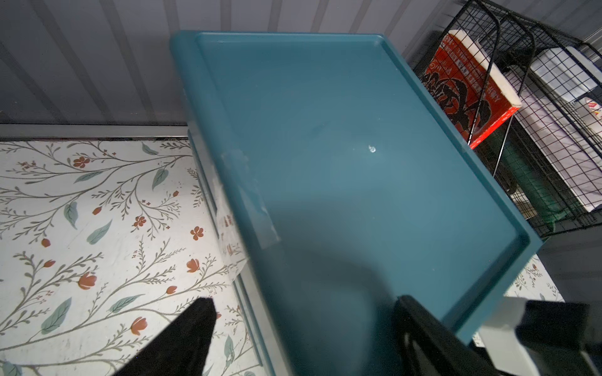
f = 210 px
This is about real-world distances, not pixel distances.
> Pixel x=95, y=23 to pixel x=547, y=191, how far?
0.696 m
> Distance of pixel x=135, y=91 from the lens?
0.298 m
> Depth reading at pixel x=245, y=169?
0.095 m
> Can you tell how far pixel x=417, y=325 is from the camera?
0.076 m
